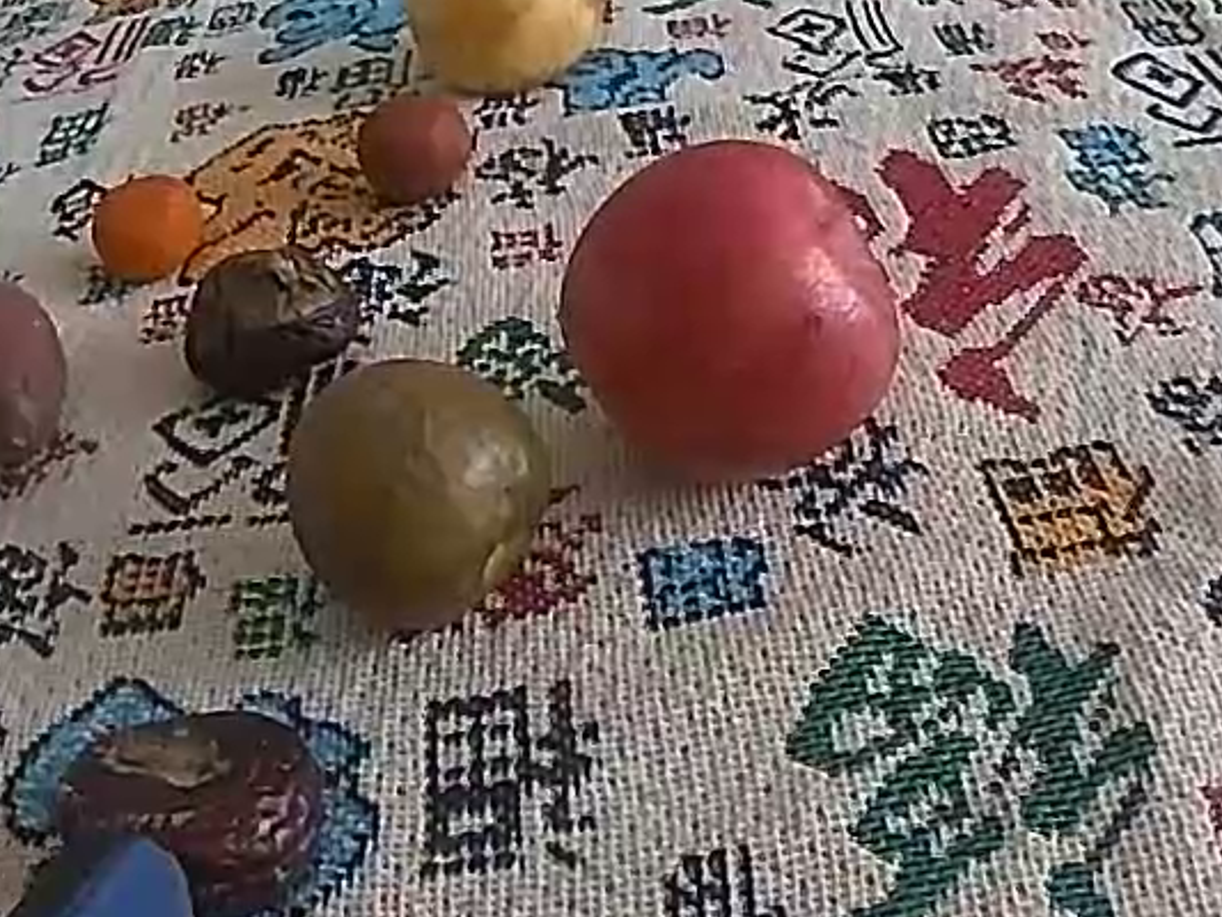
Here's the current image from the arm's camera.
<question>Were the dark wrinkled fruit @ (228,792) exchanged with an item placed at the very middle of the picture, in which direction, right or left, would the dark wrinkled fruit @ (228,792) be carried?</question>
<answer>right</answer>
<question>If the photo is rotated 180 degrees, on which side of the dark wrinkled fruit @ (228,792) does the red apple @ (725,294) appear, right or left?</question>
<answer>left</answer>
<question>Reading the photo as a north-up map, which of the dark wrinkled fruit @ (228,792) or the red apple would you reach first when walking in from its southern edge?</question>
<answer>the dark wrinkled fruit</answer>
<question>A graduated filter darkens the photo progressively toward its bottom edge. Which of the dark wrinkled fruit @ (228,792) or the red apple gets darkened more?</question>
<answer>the dark wrinkled fruit</answer>
